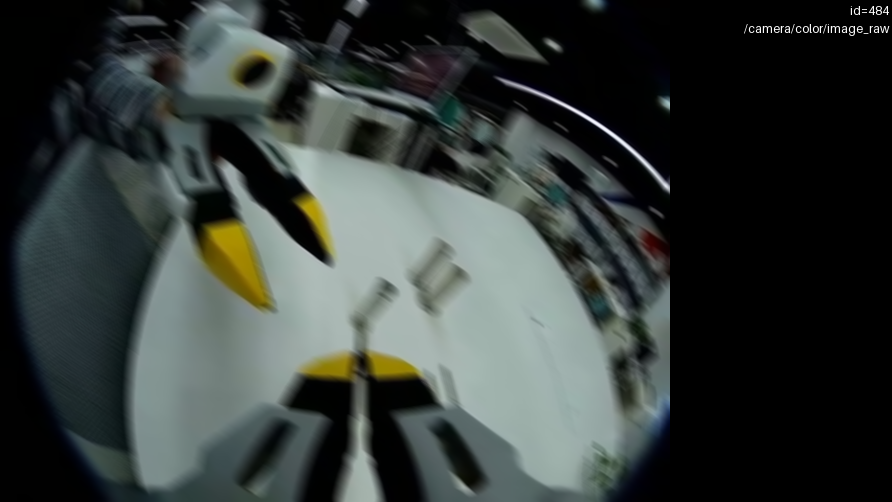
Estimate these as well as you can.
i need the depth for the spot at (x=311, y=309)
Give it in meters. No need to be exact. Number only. 0.21
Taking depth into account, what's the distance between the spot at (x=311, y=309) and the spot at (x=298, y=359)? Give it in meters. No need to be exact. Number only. 0.05
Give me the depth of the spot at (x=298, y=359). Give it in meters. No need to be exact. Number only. 0.17
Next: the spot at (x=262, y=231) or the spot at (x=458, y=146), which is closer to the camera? spot at (x=262, y=231)
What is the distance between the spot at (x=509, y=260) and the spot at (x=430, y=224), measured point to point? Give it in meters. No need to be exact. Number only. 0.23
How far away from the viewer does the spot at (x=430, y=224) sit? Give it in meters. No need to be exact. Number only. 0.39
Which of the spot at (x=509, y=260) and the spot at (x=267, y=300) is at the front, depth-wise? spot at (x=267, y=300)
